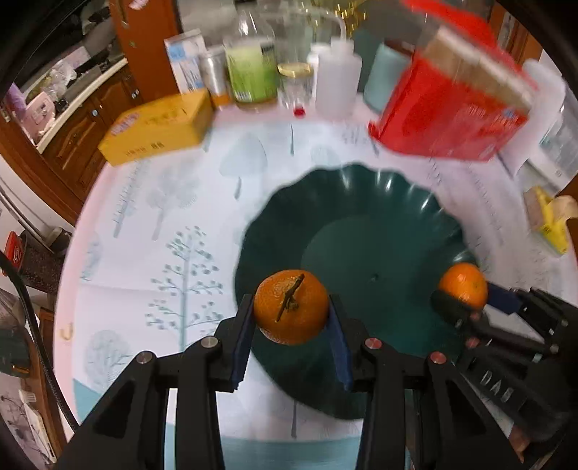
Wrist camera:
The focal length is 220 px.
the dark stem seen at (x=290, y=292) depth estimate	0.10 metres.
the yellow box seen at (x=159, y=127) / pixel (x=131, y=266) distance	0.19 metres.
estimated depth of the green bottle seen at (x=251, y=69)	0.23 metres.
the dark green scalloped plate seen at (x=361, y=224) camera depth	0.21 metres.
depth reading for the yellow box seen at (x=159, y=127)	0.24 metres.
